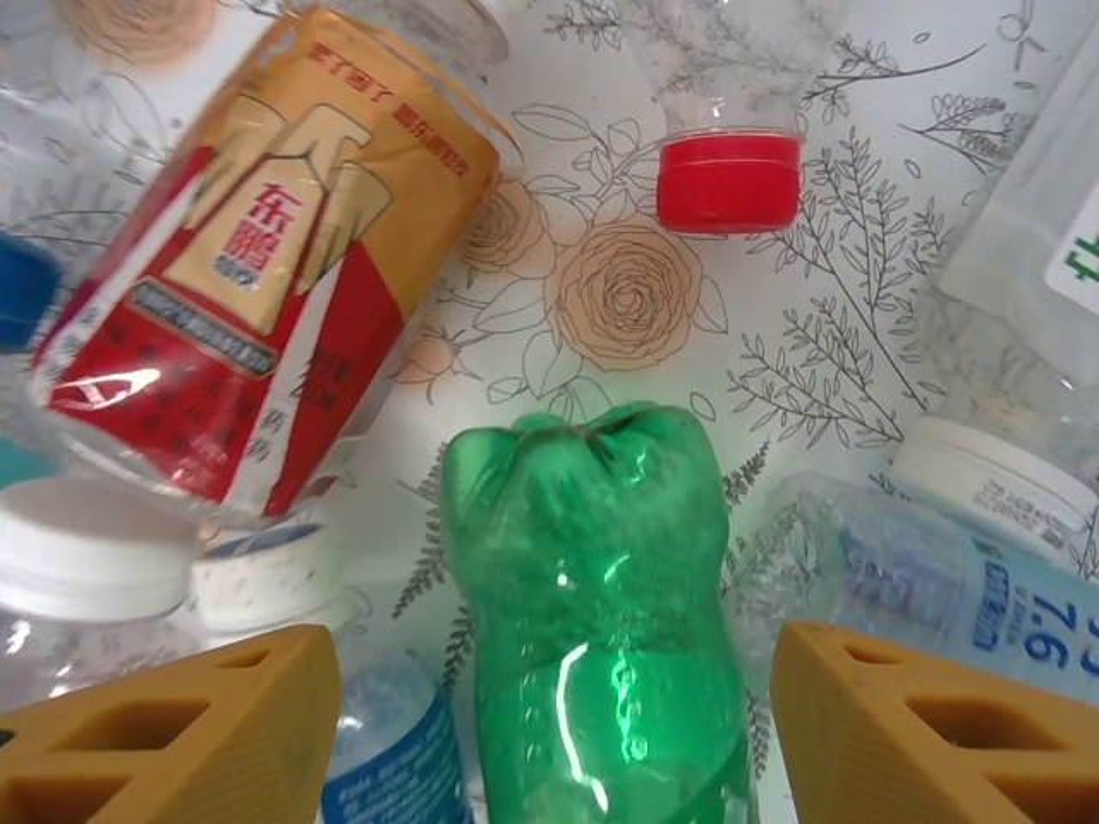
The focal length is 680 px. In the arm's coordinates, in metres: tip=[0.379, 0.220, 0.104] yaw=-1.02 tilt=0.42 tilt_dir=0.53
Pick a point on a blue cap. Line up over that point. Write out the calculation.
Blue cap: pixel (28, 266)
Spot straight below the gripper: (553, 581)
Error right in the picture ≈ -0.114 m
Error up in the picture ≈ 0.065 m
Picture right, in the arm's axes = (cos(yaw), sin(yaw)) = (cos(-1.02), sin(-1.02)) = (0.523, -0.852)
Picture up, in the arm's axes = (-sin(yaw), cos(yaw)) = (0.852, 0.523)
Move = error right × picture right + error up × picture up = -0.114 × (0.523, -0.852) + 0.065 × (0.852, 0.523) = (-0.004, 0.131) m
Target = tip + move = (0.379, 0.220) + (-0.004, 0.131) = (0.375, 0.351) m
Distance to move = √((-0.004)² + 0.131²) = 0.131 m
Lined up before moving (within 0.02 m)? 0.131 ≥ 0.02, so no
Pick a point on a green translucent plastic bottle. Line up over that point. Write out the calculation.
Green translucent plastic bottle: pixel (586, 533)
Spot straight below the gripper: (553, 581)
Error right in the picture ≈ 0.006 m
Error up in the picture ≈ 0.010 m
Picture right, in the arm's axes = (cos(yaw), sin(yaw)) = (cos(-1.02), sin(-1.02)) = (0.523, -0.852)
Picture up, in the arm's axes = (-sin(yaw), cos(yaw)) = (0.852, 0.523)
Move = error right × picture right + error up × picture up = 0.006 × (0.523, -0.852) + 0.010 × (0.852, 0.523) = (0.012, 0.000) m
Target = tip + move = (0.379, 0.220) + (0.012, 0.000) = (0.391, 0.220) m
Distance to move = √(0.012² + 0.000²) = 0.012 m
Lined up before moving (within 0.02 m)? 0.012 < 0.02, so yes
